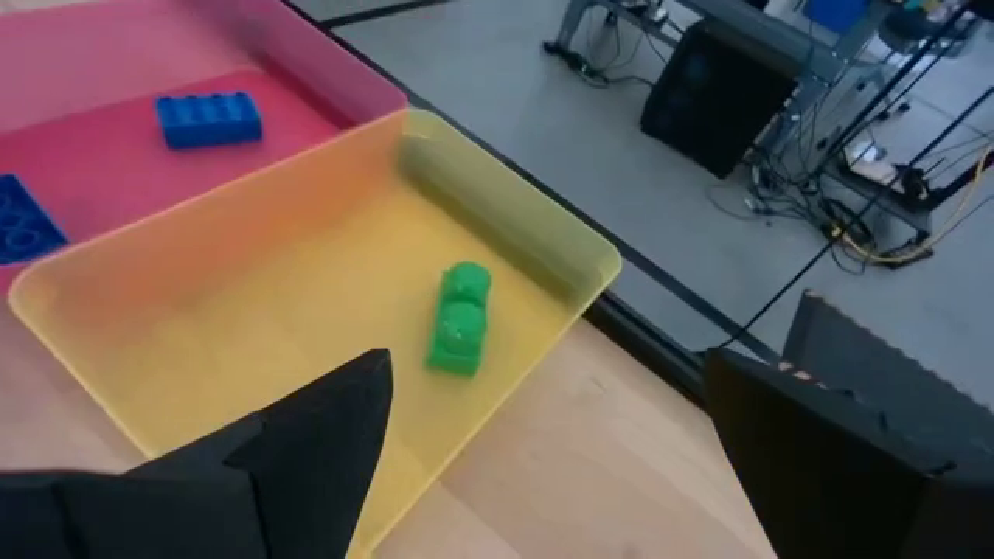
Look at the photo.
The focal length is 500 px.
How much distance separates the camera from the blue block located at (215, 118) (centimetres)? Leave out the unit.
34.9

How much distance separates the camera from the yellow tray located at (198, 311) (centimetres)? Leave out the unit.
28.2

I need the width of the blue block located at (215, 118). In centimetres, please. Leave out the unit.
3.6

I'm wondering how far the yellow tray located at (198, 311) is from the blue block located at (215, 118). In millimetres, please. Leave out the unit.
149

